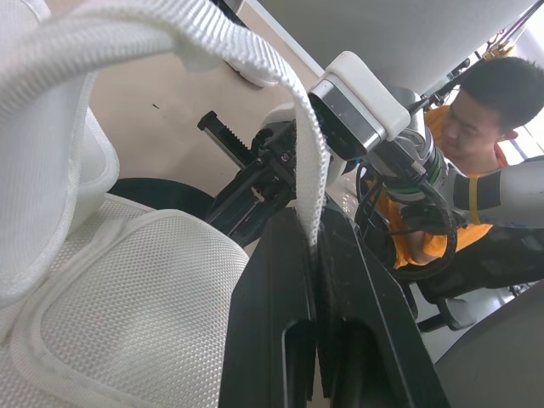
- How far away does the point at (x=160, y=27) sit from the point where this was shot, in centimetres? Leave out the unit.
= 6.2
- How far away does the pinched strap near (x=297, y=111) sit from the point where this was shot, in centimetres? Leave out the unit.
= 7.2
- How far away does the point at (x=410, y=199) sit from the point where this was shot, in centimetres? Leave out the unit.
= 33.8
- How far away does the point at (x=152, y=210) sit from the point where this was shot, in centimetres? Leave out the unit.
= 15.0
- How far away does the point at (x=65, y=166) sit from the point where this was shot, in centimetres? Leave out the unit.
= 9.1
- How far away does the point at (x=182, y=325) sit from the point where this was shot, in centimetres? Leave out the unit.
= 10.9
